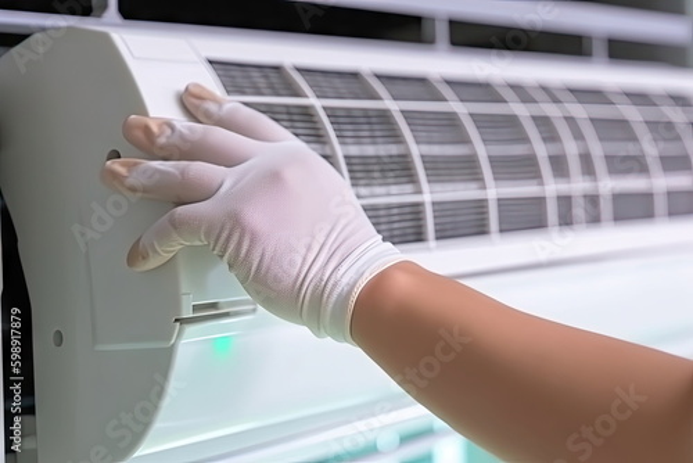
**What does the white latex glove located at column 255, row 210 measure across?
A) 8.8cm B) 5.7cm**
A)

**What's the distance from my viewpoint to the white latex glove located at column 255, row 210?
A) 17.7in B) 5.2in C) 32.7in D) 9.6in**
C)

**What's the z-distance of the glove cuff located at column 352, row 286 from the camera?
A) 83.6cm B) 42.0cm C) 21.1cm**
A)

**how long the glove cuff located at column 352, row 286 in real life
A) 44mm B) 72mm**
B)

